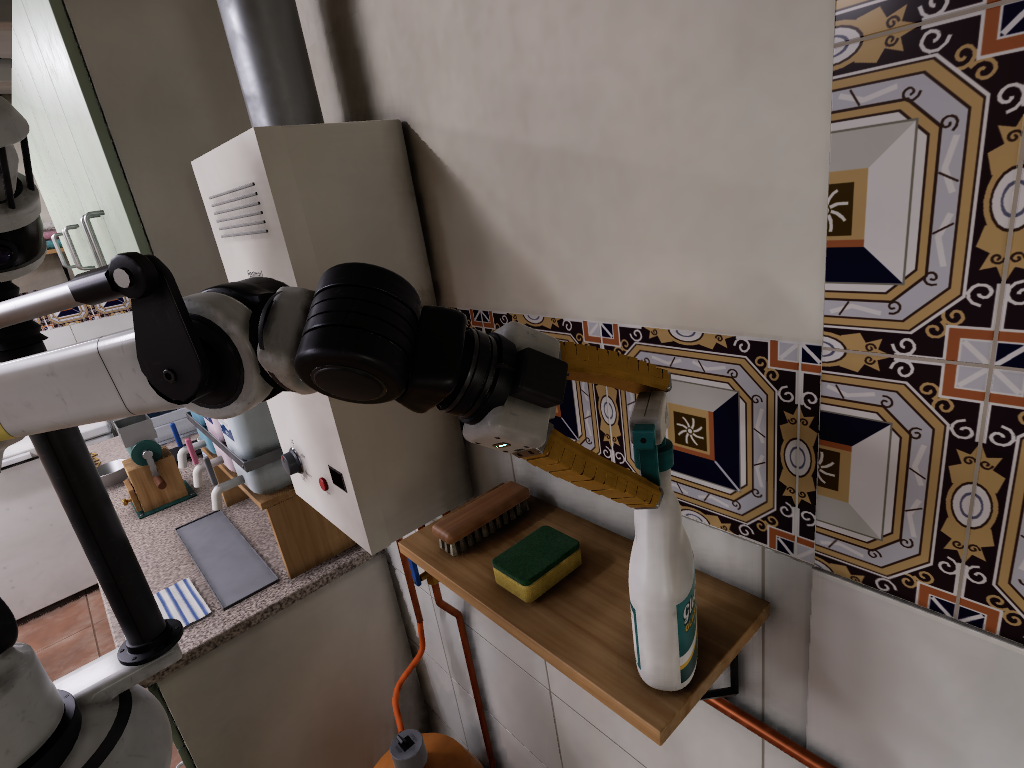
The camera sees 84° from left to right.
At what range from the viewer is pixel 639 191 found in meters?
0.56

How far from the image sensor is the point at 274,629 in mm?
1306

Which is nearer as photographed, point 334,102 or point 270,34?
point 270,34

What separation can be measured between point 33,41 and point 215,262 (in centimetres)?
59.4

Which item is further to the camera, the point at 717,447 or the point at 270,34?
the point at 270,34

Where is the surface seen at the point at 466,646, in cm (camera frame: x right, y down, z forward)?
(-10.0, 57.6, 123.7)

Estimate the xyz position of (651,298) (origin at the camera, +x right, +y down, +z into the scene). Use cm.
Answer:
(14.5, -8.9, 58.6)

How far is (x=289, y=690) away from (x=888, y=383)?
143.7 centimetres

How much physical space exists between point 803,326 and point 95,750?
3.301 feet

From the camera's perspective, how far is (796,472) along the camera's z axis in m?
0.53

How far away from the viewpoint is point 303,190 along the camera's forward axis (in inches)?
28.64

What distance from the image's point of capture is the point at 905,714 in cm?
52.0

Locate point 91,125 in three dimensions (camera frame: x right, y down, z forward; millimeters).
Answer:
(-721, -443, 967)

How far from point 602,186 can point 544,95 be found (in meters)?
0.12

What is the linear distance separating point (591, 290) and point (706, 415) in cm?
18.8

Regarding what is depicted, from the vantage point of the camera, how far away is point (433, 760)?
1251 millimetres

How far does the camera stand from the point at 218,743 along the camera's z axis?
126.2cm

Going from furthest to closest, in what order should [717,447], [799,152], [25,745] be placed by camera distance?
[25,745] → [717,447] → [799,152]

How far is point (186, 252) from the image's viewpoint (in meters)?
1.07

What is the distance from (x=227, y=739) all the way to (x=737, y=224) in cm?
148.5

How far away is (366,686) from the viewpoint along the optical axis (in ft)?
4.93

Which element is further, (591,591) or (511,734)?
(511,734)

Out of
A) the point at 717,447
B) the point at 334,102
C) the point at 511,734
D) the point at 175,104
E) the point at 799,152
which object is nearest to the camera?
the point at 799,152
